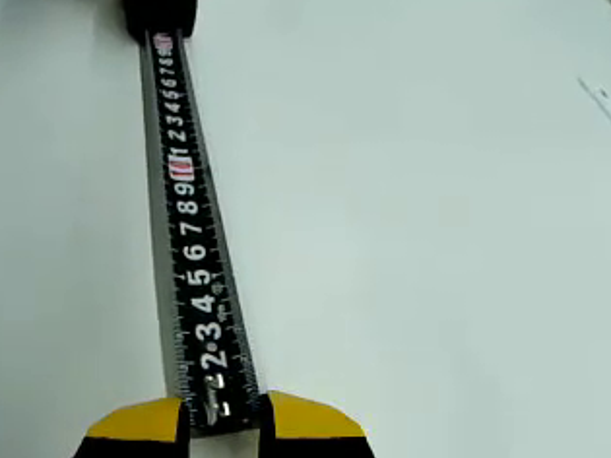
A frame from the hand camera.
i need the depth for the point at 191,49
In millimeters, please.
221

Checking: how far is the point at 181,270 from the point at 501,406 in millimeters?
142

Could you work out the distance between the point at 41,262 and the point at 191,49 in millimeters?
152

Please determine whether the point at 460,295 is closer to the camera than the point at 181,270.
no

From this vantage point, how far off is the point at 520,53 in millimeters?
298

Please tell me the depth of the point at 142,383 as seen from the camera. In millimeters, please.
128

